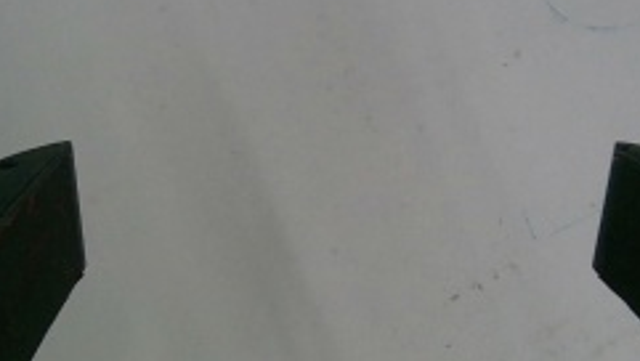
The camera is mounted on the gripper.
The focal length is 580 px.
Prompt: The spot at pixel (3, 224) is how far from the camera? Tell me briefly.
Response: Around 6.9 centimetres.

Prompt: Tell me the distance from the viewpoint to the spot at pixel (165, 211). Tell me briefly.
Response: The spot at pixel (165, 211) sits about 23.0 centimetres away.

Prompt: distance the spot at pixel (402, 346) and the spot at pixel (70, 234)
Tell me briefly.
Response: Somewhere around 19.1 centimetres.

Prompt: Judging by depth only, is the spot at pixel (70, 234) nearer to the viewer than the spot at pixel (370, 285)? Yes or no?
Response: Yes

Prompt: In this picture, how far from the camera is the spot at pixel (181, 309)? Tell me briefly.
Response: Around 23.3 centimetres.

